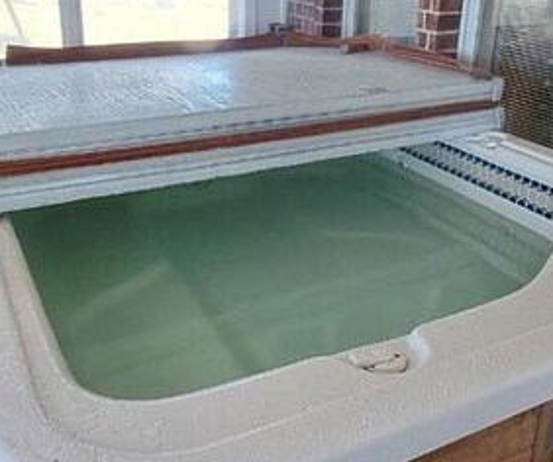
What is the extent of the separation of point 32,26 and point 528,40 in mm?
2147

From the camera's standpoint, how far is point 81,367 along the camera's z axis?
135cm

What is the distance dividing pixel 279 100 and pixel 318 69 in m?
0.46

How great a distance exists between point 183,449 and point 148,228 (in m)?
1.20

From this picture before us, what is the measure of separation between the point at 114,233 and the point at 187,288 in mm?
376

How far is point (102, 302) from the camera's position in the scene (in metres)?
1.60

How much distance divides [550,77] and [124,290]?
60.2 inches

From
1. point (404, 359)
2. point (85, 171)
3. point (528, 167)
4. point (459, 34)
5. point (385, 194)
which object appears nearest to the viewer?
point (404, 359)

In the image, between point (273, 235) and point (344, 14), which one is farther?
point (344, 14)

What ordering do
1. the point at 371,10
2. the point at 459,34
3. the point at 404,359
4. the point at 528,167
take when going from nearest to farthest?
1. the point at 404,359
2. the point at 528,167
3. the point at 459,34
4. the point at 371,10

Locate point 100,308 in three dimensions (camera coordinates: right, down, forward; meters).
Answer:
(-0.39, 0.17, 1.58)

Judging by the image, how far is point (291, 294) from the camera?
166cm

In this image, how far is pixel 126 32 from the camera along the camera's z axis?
3364mm

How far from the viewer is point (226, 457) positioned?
846mm

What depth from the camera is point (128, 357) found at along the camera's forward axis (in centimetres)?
141

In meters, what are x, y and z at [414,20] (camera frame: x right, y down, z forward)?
(0.56, -0.86, 2.78)

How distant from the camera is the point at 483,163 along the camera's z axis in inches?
77.0

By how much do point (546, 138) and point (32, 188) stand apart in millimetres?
1667

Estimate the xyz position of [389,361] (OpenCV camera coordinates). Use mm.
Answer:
(167, 190, 1029)

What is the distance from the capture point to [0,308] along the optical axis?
1.11 meters

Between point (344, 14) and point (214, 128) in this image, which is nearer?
point (214, 128)

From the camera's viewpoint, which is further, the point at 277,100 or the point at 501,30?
the point at 501,30

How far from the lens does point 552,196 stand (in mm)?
1761
